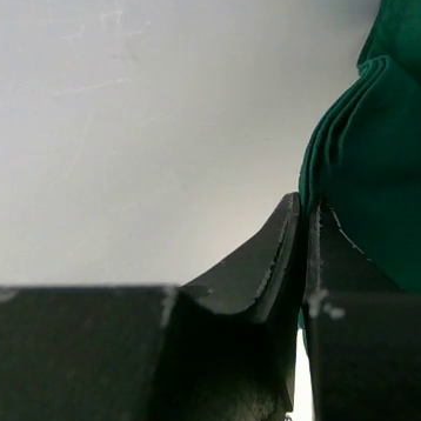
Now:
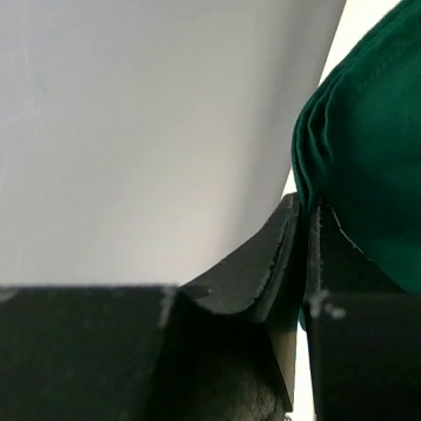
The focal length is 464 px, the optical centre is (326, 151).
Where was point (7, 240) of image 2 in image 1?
[77, 208]
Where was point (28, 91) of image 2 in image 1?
[112, 54]
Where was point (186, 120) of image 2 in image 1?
[278, 105]
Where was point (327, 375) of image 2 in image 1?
on the gripper
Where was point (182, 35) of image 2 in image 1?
[289, 9]
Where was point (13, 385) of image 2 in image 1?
on the gripper
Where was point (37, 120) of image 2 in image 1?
[118, 87]
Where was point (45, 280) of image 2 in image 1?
[110, 251]
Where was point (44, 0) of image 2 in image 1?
out of view
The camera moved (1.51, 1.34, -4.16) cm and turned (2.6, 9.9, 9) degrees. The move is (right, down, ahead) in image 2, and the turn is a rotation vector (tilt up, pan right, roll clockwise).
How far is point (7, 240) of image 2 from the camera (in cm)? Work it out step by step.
Same point in image 1: (77, 208)
Lens distortion: too large to triangulate
Depth ≈ 25.1 cm
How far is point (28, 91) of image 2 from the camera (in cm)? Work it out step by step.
Same point in image 1: (112, 54)
Lens distortion: too large to triangulate
Depth ≈ 21.5 cm
